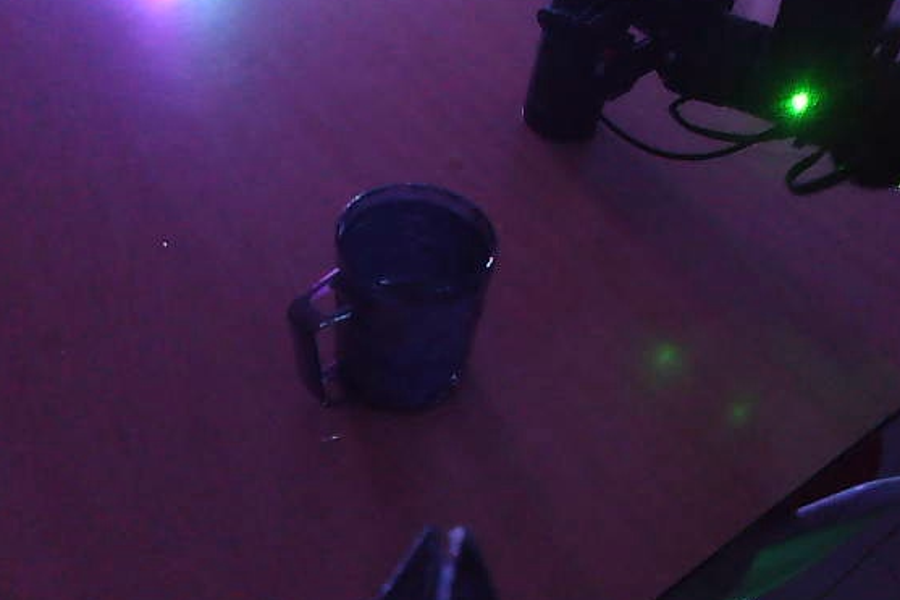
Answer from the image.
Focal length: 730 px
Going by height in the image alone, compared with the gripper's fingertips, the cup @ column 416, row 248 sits higher.
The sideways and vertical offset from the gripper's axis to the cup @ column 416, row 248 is 0.045 meters to the left and 0.099 meters down.
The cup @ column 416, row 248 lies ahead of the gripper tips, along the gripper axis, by 0.271 meters.
